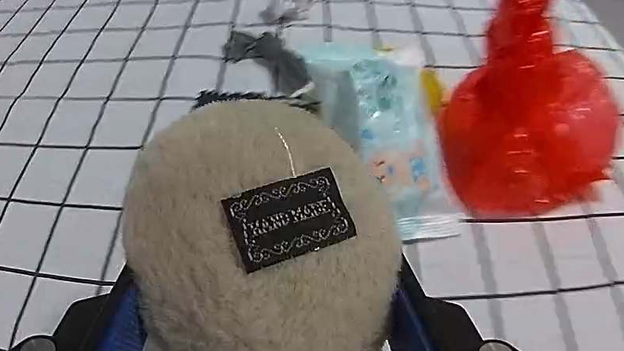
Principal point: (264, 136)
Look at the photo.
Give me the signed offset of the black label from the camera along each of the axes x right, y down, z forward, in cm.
(0.4, 1.8, 9.5)
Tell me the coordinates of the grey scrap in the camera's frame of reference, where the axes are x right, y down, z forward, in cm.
(-0.4, -6.0, 34.2)
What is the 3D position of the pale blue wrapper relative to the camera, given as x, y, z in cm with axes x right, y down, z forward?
(5.8, 0.4, 23.1)
